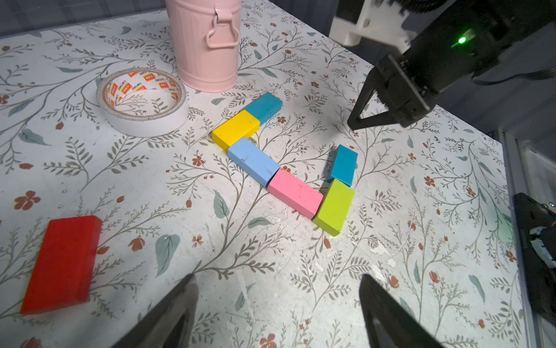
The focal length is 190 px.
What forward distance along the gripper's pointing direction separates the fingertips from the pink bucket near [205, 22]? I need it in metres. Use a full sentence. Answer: Along where the gripper points, the separation between its tips and the pink bucket near [205, 22] is 0.212 m.
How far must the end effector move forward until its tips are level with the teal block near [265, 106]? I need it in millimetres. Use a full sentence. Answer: Looking down the gripper's axis, the fingertips are behind the teal block near [265, 106] by 236 mm.
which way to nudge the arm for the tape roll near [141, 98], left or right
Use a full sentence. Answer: Relative to the end effector, the tape roll near [141, 98] falls on the left.
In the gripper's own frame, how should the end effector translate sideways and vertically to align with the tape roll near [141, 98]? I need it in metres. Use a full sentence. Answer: Aligning the claw with the tape roll near [141, 98] in the gripper's own frame takes 0.180 m left and 0.055 m up.
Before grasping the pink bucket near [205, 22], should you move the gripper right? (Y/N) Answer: N
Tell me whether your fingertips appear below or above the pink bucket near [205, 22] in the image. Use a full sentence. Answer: The fingertips appear below the pink bucket near [205, 22] in the image.
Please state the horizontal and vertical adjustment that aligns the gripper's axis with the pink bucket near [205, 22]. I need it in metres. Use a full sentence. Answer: To center the pink bucket near [205, 22] on the tool axis, the gripper moves 0.083 m left and 0.132 m up.
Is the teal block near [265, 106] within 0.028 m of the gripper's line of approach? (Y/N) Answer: N
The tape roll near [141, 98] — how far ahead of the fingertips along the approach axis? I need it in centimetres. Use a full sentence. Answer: Along the tool axis, the tape roll near [141, 98] sits beyond the tool tip by 21.1 cm.
